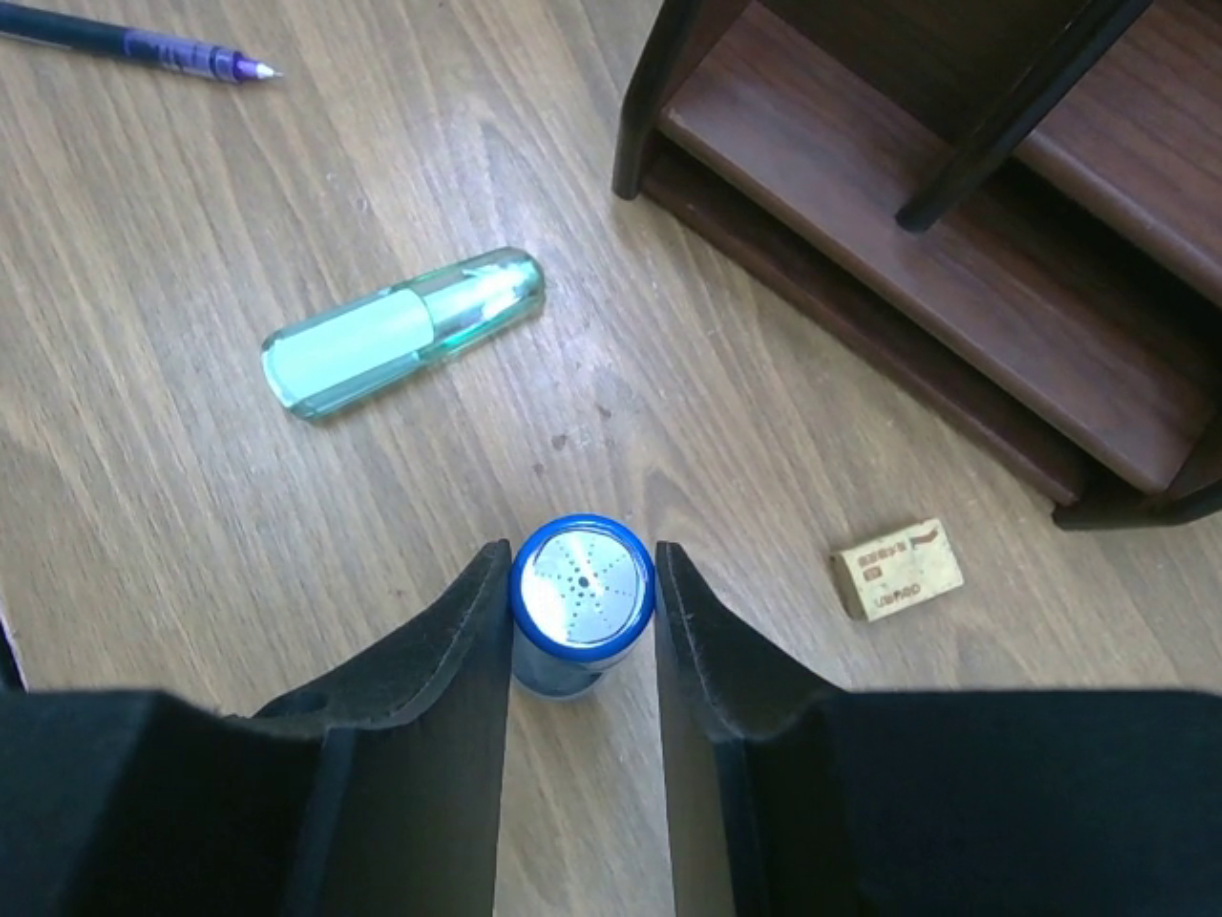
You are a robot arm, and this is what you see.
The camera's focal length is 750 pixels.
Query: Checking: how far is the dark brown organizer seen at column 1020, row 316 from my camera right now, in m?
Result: I'd say 0.201 m.
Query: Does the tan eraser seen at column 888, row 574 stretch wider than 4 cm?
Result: No
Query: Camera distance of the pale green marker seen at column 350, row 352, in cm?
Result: The camera is 21.4 cm from the pale green marker seen at column 350, row 352.
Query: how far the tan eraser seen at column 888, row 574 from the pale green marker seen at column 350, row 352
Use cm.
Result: Around 16.9 cm.
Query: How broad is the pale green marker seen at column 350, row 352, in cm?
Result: Around 2.5 cm across.
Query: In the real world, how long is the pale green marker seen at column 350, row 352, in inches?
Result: 3.3 in or so.
